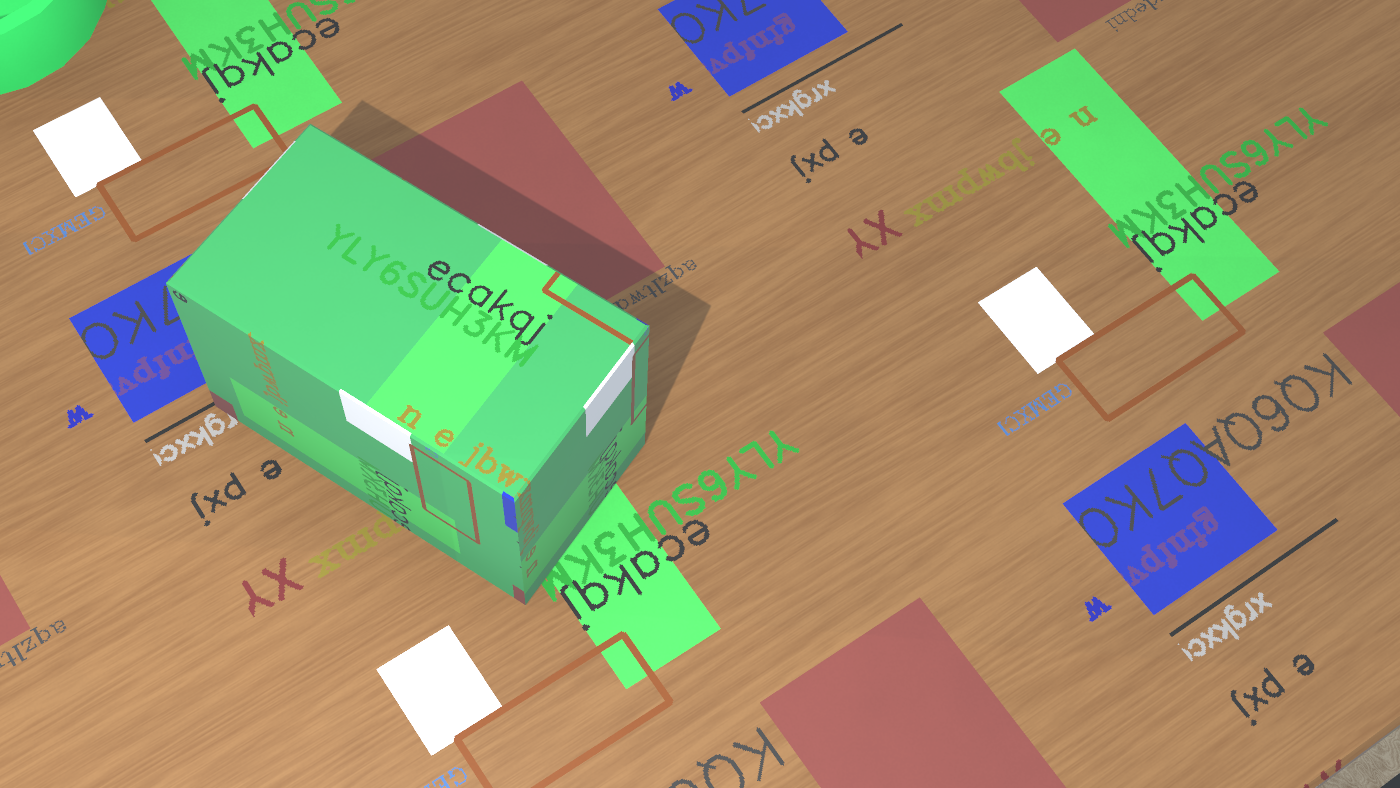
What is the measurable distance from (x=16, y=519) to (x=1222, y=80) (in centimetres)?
42.8

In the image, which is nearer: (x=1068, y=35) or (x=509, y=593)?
(x=509, y=593)

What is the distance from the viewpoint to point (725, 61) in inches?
26.98

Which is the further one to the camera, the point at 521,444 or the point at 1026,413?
the point at 1026,413

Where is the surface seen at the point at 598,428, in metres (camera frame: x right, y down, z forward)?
(-0.029, 0.010, 0.558)

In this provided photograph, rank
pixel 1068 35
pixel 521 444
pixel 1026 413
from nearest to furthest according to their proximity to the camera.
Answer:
1. pixel 521 444
2. pixel 1026 413
3. pixel 1068 35

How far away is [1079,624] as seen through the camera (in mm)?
598

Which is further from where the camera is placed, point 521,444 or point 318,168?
point 318,168

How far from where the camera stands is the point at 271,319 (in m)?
0.543

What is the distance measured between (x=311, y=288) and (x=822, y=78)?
218mm

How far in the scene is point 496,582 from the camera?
591mm

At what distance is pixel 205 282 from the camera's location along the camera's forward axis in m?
0.547

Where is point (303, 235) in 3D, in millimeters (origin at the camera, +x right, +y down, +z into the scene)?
(-112, -45, 555)

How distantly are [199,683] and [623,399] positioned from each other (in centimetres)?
15.1

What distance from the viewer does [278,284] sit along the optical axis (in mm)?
548

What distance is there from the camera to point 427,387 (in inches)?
21.09

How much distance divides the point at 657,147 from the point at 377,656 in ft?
0.654

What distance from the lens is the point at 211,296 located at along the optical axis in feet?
1.790

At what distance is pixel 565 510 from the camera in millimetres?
574

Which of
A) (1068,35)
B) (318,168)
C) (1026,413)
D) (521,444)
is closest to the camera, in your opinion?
(521,444)

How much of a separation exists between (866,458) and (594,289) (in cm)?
10.5

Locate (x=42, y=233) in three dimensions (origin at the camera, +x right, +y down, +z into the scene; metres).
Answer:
(-0.215, -0.052, 0.643)
